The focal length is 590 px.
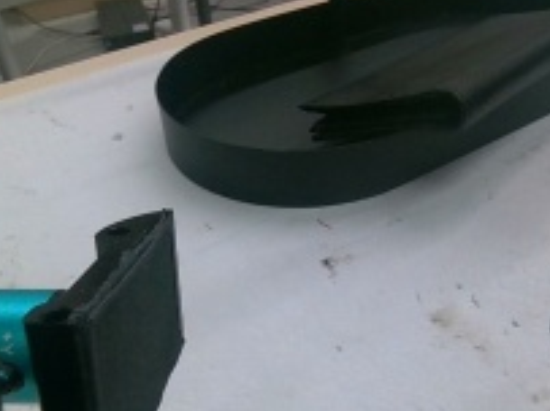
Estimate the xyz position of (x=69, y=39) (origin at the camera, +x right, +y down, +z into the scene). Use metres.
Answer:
(-0.731, -0.592, 2.185)

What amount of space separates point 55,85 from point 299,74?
0.518 feet

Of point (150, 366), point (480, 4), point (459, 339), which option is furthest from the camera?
point (480, 4)

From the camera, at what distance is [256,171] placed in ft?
0.839

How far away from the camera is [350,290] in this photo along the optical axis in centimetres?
22.0

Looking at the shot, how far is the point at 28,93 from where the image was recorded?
1.269ft

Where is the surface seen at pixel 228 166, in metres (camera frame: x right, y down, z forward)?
(-0.020, -0.017, 0.261)

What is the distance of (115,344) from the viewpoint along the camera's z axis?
78 mm

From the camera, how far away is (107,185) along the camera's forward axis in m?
0.292

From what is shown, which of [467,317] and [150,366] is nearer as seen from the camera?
[150,366]

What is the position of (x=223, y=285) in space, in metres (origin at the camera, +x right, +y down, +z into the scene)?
(-0.020, 0.031, 0.229)

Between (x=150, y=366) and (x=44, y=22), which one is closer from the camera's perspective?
(x=150, y=366)

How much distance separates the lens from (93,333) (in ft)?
0.237

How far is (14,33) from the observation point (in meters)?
2.254

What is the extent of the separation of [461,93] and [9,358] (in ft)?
0.640

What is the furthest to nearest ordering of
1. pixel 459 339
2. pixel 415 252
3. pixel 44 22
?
pixel 44 22 → pixel 415 252 → pixel 459 339

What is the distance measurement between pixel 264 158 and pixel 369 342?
0.092 m

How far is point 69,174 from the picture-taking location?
0.992 ft

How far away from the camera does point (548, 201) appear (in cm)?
25.4

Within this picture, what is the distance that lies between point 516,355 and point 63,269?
7.00 inches

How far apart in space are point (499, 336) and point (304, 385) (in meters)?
0.070

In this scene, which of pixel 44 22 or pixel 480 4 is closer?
pixel 480 4

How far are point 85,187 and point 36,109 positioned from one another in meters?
0.102
